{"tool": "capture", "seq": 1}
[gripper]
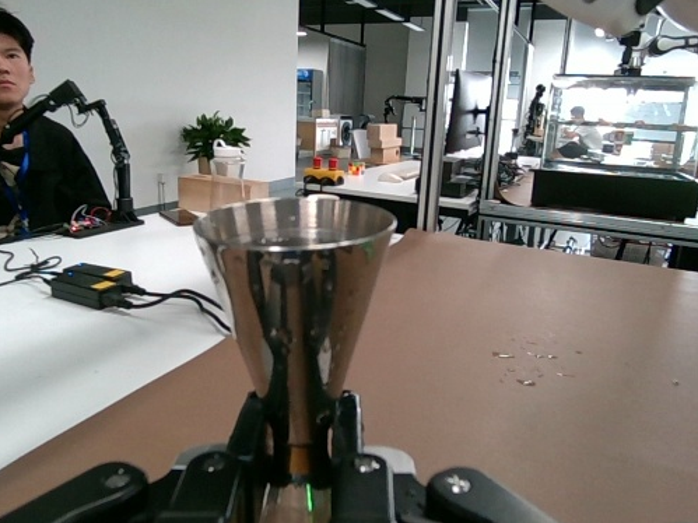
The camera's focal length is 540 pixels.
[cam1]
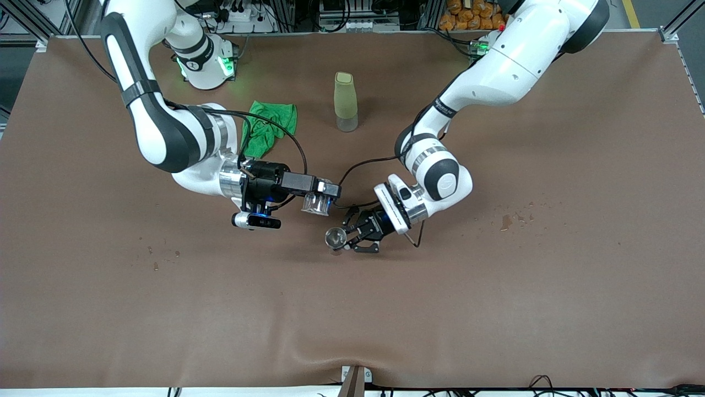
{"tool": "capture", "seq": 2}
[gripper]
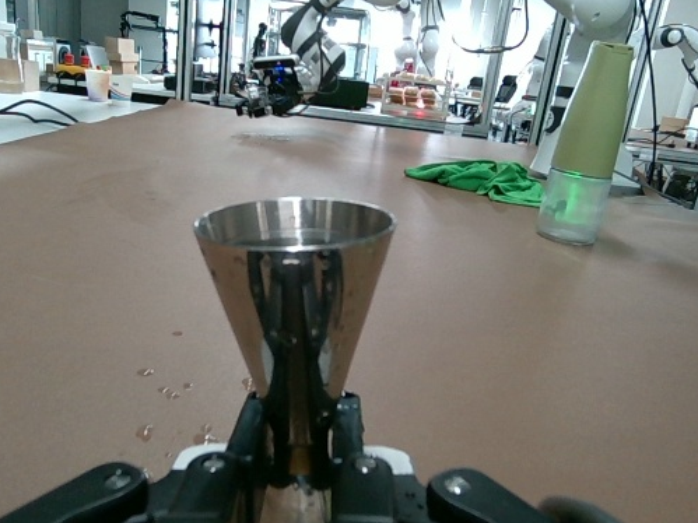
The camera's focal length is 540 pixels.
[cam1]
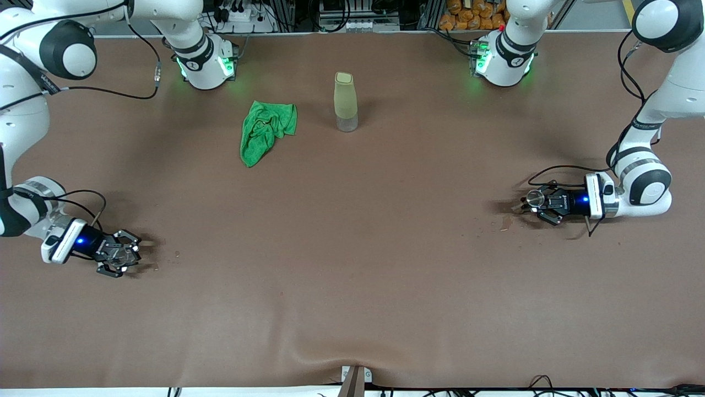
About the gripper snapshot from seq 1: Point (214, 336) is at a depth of 0.722 metres.
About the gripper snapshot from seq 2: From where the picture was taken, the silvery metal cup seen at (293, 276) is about 0.110 metres away.
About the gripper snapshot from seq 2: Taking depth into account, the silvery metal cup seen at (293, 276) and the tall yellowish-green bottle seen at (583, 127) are 0.603 metres apart.
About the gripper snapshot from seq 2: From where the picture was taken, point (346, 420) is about 0.144 metres away.
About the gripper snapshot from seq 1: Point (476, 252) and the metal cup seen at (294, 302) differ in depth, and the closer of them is the metal cup seen at (294, 302).
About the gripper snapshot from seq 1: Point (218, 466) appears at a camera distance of 0.119 metres.
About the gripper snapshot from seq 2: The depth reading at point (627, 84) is 0.610 metres.
